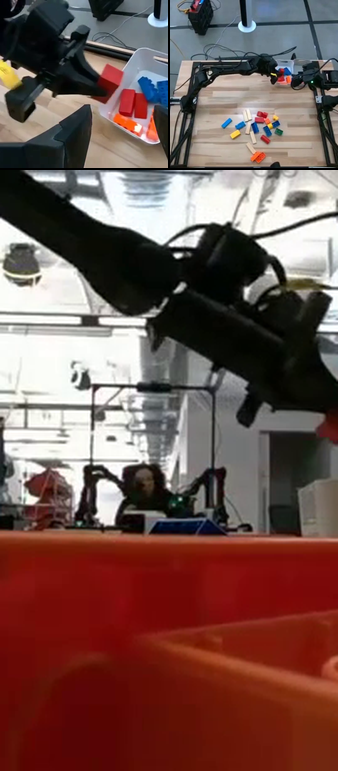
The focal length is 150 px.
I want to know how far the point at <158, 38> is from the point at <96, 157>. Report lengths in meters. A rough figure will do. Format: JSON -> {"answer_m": 1.54}
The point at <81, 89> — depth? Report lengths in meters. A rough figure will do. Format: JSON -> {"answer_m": 0.23}
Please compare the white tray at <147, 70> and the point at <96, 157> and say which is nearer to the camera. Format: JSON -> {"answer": "point at <96, 157>"}
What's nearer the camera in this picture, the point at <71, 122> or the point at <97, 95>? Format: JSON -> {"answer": "point at <71, 122>"}
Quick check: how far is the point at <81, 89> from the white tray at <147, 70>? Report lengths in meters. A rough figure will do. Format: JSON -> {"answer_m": 0.25}
